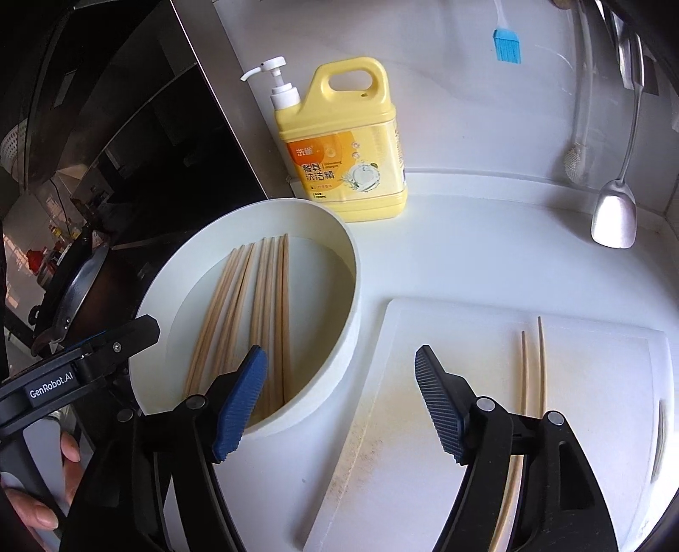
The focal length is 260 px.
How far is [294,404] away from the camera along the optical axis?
0.155m

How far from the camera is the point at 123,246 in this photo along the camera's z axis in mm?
661

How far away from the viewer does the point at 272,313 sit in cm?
27.4

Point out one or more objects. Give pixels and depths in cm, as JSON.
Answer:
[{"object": "white cutting board", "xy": [425, 467], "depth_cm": 16.1}]

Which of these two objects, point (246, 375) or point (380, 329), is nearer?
point (246, 375)

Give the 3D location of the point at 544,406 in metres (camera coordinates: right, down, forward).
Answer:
(0.171, 0.098, 0.153)

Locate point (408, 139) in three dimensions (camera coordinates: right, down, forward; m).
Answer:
(0.094, -0.211, 0.315)

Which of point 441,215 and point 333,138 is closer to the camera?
point 333,138

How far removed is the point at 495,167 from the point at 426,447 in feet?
1.193

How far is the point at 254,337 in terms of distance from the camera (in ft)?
0.841

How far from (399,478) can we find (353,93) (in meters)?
0.366

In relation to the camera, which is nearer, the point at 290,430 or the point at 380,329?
the point at 290,430

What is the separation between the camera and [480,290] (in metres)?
0.250

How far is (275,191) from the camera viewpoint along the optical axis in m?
0.389

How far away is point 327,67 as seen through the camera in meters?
0.201

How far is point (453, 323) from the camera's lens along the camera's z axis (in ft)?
0.752

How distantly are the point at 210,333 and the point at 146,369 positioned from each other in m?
0.096

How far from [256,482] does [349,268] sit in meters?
0.243
